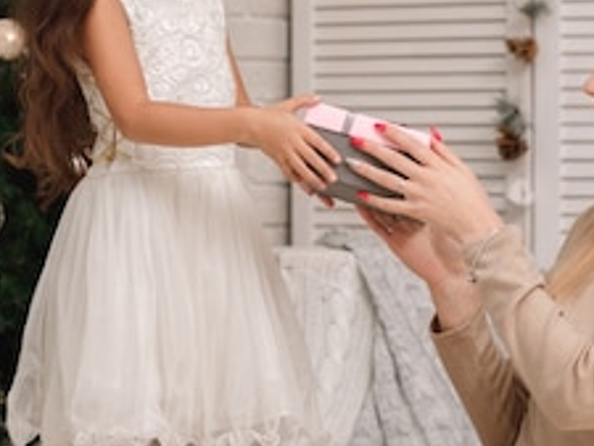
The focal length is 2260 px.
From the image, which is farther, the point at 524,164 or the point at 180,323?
the point at 524,164

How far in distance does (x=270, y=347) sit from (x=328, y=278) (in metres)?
0.90

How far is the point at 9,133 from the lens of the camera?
4.09 metres

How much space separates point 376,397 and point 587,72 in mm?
994

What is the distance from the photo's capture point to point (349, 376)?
4142mm

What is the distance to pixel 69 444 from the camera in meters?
3.25

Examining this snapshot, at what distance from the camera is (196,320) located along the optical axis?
329 cm

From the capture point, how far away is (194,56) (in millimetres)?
3370

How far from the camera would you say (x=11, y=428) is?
3393 millimetres

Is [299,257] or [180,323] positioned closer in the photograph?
[180,323]

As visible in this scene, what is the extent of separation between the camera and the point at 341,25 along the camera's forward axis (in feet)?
16.2

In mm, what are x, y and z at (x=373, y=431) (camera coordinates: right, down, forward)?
(139, 378, 4099)

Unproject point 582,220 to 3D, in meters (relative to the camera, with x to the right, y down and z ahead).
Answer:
(0.40, 0.00, 3.15)

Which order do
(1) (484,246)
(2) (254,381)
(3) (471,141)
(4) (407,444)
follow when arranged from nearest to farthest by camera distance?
(1) (484,246) → (2) (254,381) → (4) (407,444) → (3) (471,141)

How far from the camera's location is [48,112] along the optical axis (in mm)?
3445

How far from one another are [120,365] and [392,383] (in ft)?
3.23

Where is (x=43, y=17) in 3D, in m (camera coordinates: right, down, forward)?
(-0.37, -0.30, 3.29)

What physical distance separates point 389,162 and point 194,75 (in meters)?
0.59

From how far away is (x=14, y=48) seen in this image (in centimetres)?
408

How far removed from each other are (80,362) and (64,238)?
0.74 ft

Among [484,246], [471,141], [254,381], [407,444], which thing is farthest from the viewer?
[471,141]

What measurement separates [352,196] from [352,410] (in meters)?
1.23
